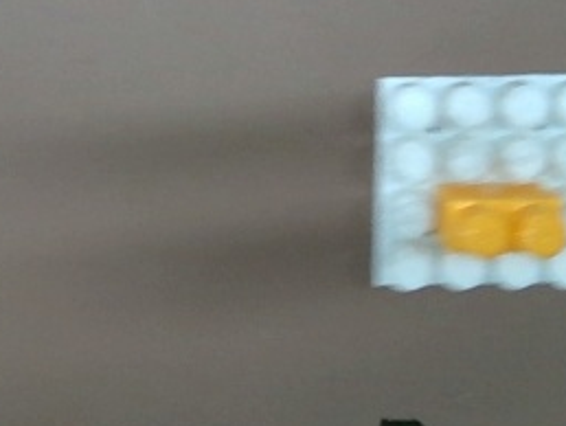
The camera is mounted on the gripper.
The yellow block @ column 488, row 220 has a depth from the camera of 45.6 centimetres.
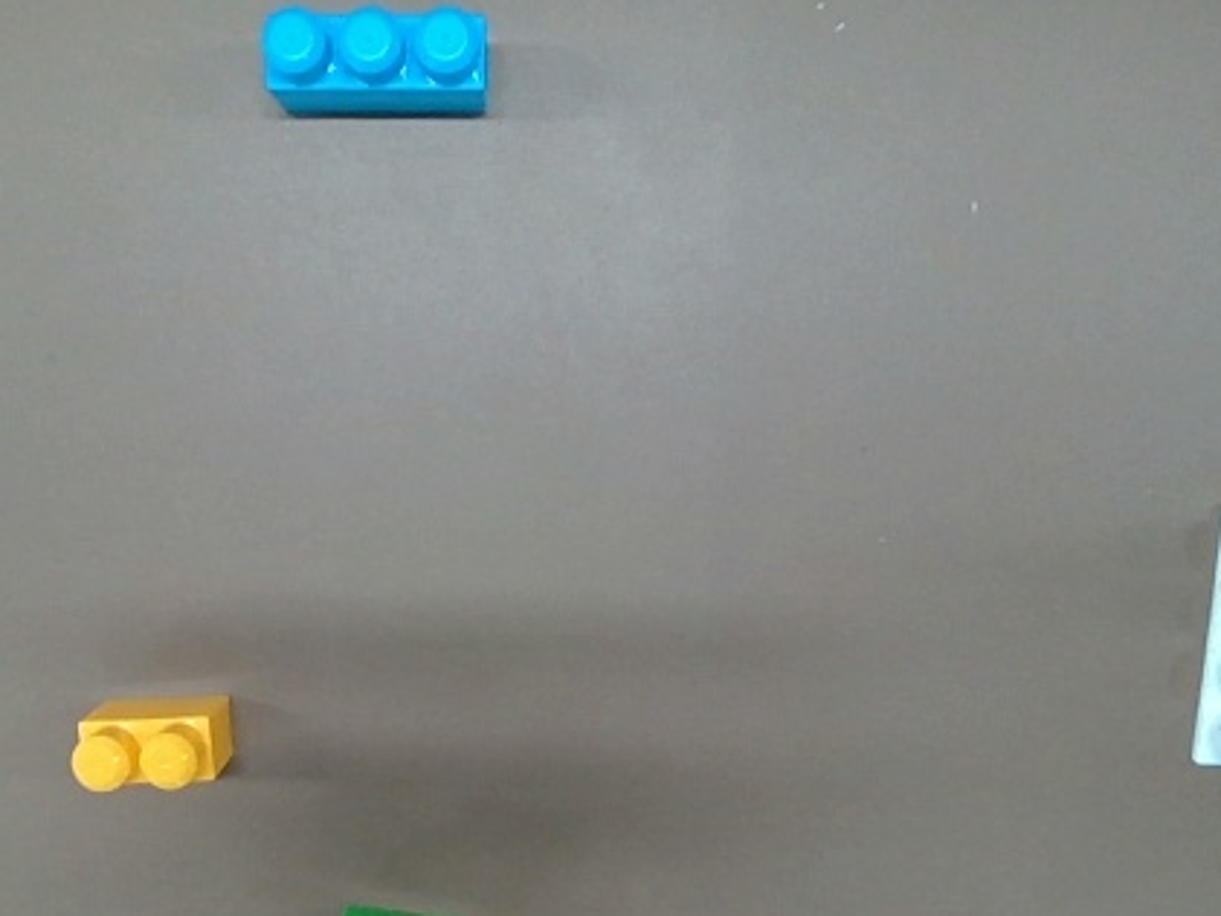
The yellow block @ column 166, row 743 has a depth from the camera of 50.3 centimetres.
